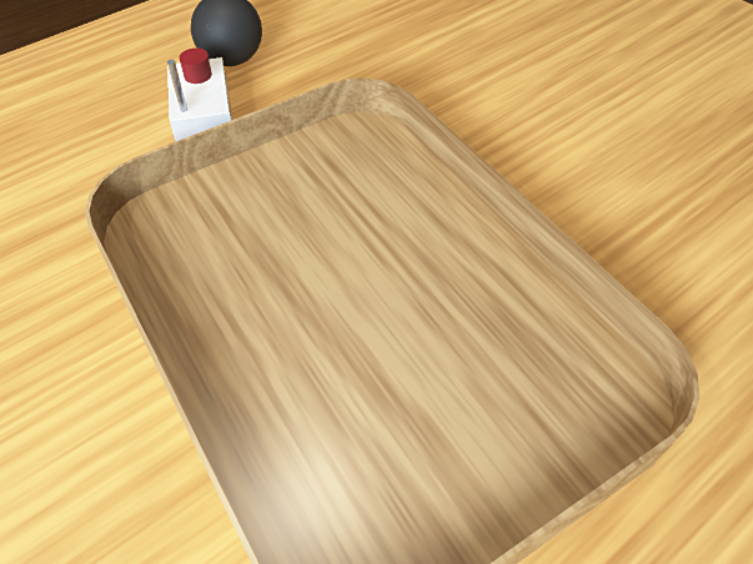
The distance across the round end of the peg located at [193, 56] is 2.1 cm.
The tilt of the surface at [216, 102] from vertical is 90°.
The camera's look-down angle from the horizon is 53°.
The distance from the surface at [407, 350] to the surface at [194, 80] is 26.2 cm.
